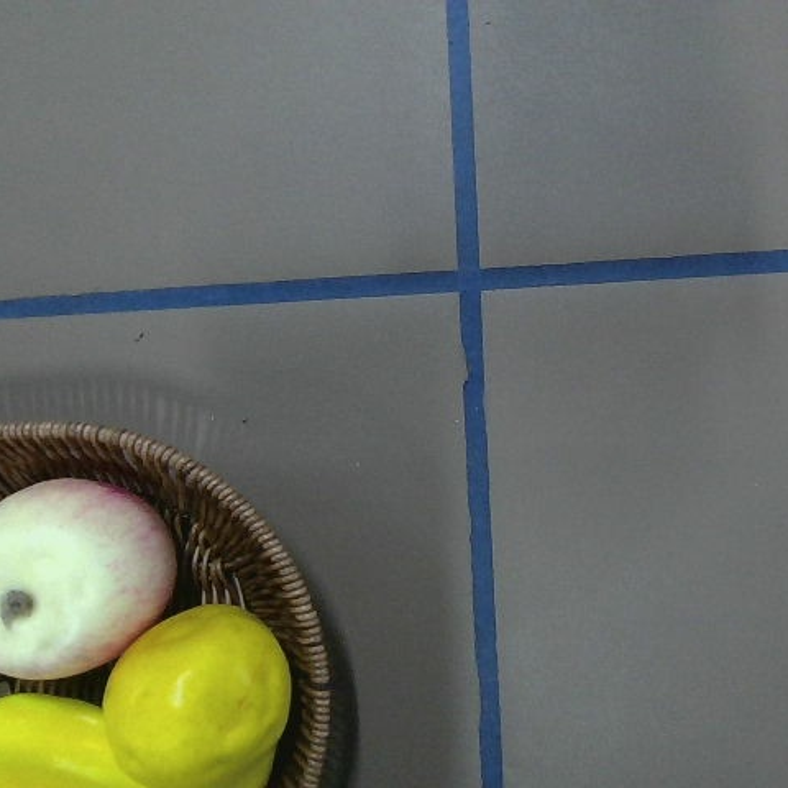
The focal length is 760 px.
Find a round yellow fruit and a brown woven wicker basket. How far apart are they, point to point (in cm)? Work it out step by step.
Round yellow fruit: pixel (199, 693), depth ≈ 27.8 cm
Brown woven wicker basket: pixel (235, 562), depth ≈ 34.6 cm
Difference in the image plane ≈ 3.5 cm
Depth difference = 34.6 - 27.8 = 6.8 cm
Distance = sqrt(difference in the image plane^2 + depth difference^2) = sqrt(3.5^2 + 6.8^2) = 7.6 cm
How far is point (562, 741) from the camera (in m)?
0.351
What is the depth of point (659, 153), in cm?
34.2
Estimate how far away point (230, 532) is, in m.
0.332
